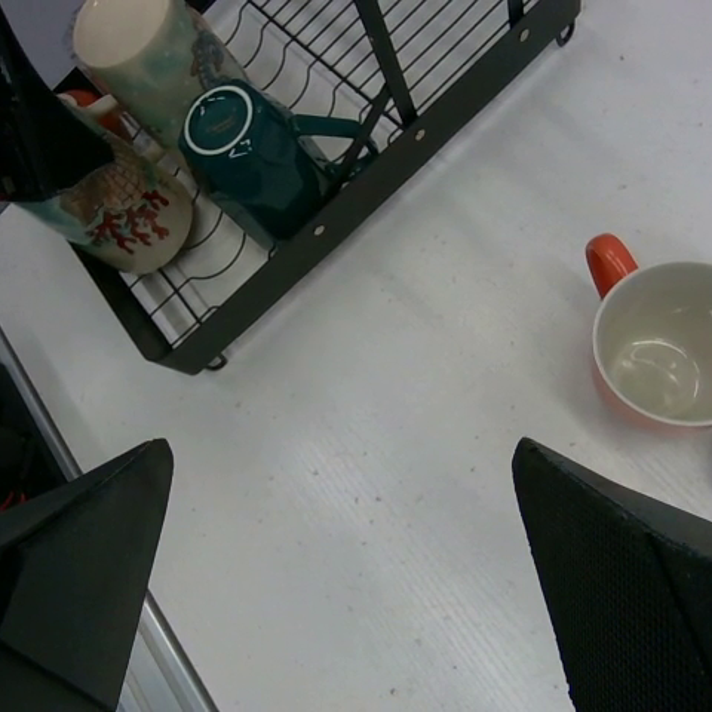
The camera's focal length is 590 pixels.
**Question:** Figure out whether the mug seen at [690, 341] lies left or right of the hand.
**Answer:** right

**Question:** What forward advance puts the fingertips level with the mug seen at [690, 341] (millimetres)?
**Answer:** 142

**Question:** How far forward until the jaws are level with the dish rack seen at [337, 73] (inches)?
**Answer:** 16.2

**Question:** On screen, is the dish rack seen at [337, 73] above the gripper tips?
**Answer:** yes

